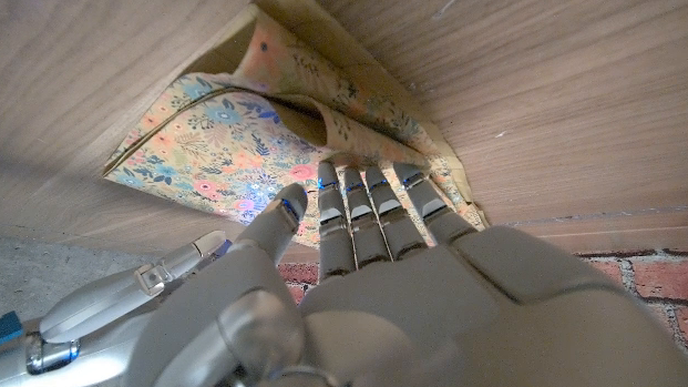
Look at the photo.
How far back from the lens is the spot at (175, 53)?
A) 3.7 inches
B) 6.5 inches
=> A
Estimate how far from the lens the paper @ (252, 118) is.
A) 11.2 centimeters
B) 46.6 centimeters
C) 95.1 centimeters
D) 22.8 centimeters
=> A
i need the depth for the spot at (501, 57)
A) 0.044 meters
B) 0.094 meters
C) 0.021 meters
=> B
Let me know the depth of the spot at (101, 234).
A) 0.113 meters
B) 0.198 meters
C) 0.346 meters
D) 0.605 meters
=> C
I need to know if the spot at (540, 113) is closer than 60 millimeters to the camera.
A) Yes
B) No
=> B
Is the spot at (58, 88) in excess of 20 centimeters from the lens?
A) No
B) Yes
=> A
